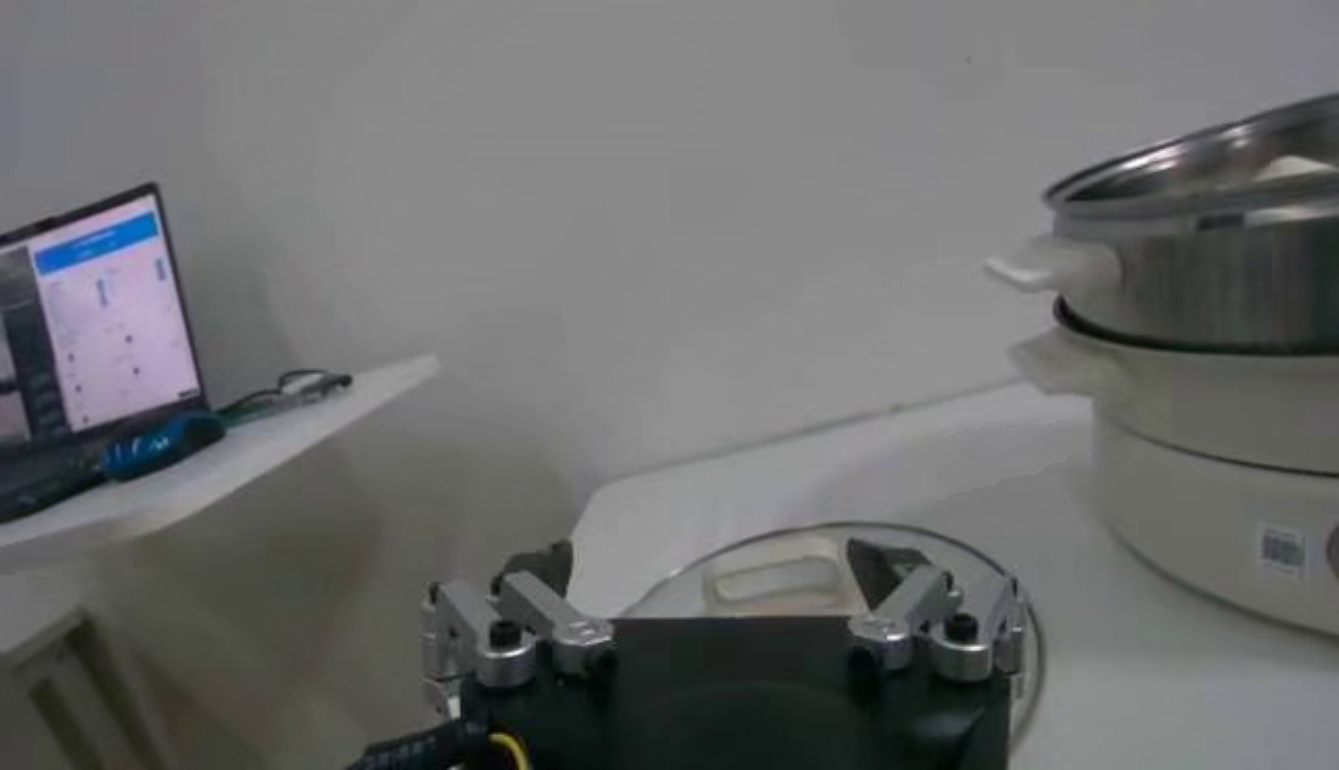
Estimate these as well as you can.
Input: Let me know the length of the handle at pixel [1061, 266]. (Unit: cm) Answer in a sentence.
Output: Lengthwise, the handle at pixel [1061, 266] comes in at around 7.4 centimetres.
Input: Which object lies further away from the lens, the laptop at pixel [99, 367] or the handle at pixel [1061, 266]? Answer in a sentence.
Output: Of the laptop at pixel [99, 367] and the handle at pixel [1061, 266], the one farther from the camera is the laptop.
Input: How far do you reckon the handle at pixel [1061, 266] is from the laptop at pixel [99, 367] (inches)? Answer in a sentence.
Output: The laptop at pixel [99, 367] lies at a distance from the handle at pixel [1061, 266] of about 35.1 inches.
